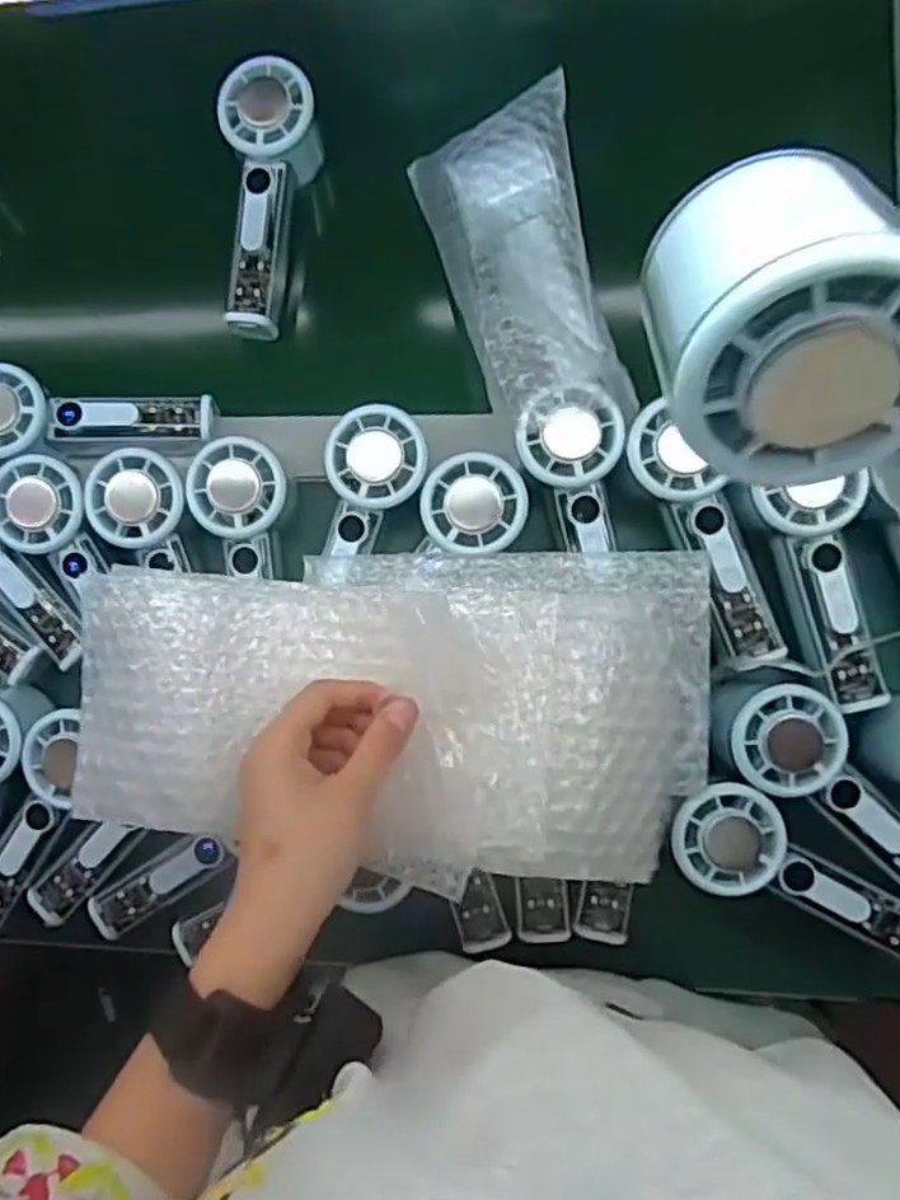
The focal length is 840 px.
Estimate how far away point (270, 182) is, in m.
0.495
